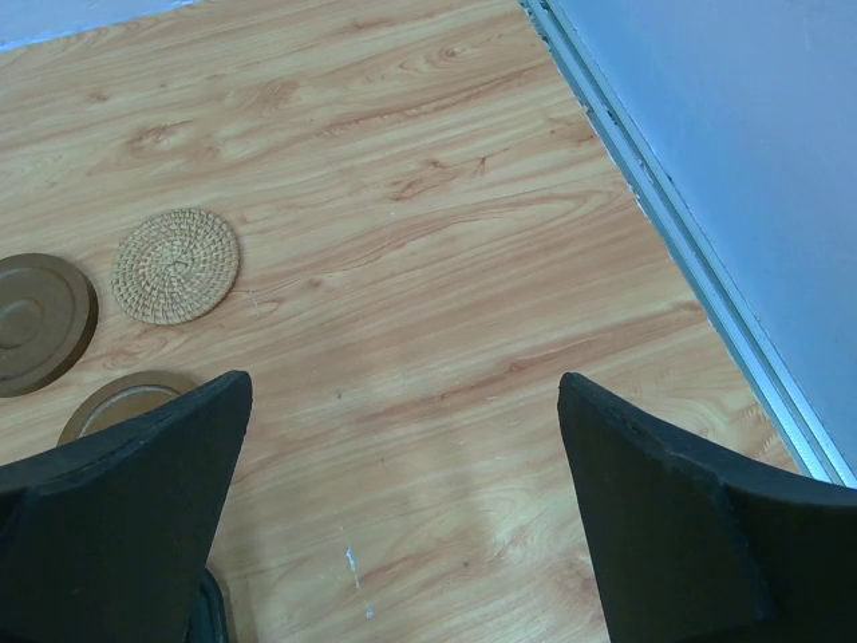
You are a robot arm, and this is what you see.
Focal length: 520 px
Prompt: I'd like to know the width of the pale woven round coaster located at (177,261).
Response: 96 mm wide.

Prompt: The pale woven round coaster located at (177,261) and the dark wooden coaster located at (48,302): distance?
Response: Approximately 95 mm.

